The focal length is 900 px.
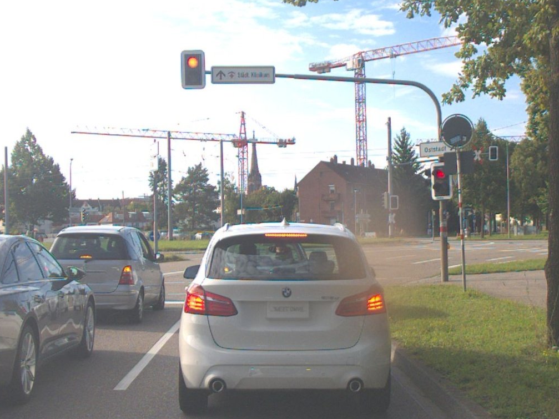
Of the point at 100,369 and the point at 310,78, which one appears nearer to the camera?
the point at 100,369

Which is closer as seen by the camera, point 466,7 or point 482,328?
point 466,7

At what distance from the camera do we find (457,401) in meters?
7.46

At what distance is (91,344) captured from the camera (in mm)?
10746

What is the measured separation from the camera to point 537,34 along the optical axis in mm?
9769

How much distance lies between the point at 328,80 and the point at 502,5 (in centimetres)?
1552

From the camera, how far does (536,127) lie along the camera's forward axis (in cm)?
3399

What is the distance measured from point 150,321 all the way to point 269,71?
37.6ft

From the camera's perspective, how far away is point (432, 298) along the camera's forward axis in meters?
16.9

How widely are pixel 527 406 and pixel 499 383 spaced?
37.3 inches

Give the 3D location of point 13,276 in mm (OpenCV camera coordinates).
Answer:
(-2131, 514, 7170)

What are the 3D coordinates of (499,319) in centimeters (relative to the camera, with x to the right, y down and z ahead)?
(318, 152, 1293)

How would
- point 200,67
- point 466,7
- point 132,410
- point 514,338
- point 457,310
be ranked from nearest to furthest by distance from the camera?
point 132,410
point 466,7
point 514,338
point 457,310
point 200,67

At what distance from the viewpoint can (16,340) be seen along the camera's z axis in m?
7.40

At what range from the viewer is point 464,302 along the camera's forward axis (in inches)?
630

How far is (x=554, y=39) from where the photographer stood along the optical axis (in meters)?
9.41

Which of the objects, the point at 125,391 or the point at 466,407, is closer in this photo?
the point at 466,407

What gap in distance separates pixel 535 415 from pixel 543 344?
2.87 metres

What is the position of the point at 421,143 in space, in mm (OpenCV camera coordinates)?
(3987, -1773, 25265)

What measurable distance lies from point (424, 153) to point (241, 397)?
18361 mm

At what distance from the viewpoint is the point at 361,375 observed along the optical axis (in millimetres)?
6889

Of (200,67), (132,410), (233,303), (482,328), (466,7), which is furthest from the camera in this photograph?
(200,67)

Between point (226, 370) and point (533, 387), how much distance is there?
2707 millimetres
